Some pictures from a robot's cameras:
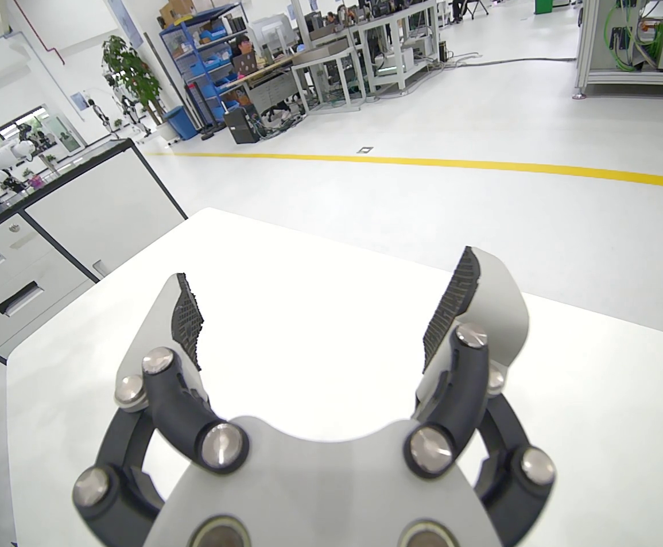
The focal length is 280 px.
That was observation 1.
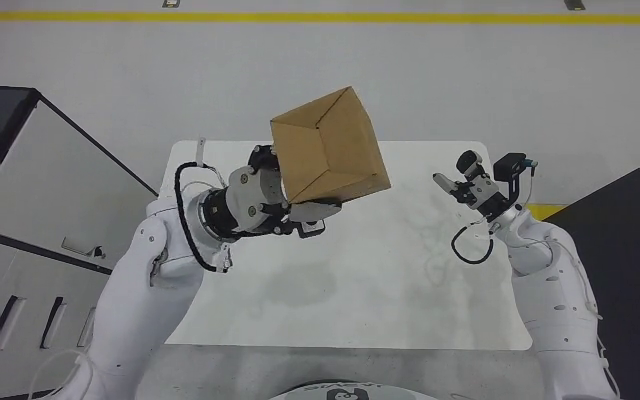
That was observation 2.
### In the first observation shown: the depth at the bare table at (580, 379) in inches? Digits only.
10.0

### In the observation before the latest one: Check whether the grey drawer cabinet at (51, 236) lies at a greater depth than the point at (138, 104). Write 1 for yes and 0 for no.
0

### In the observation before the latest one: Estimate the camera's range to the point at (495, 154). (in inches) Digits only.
68.0

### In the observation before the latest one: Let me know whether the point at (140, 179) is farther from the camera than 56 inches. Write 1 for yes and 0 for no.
0

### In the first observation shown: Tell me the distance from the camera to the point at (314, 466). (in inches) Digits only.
2.3

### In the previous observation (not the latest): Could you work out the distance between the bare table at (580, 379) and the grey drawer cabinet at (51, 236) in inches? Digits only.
46.5

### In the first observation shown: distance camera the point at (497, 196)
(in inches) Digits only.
56.9

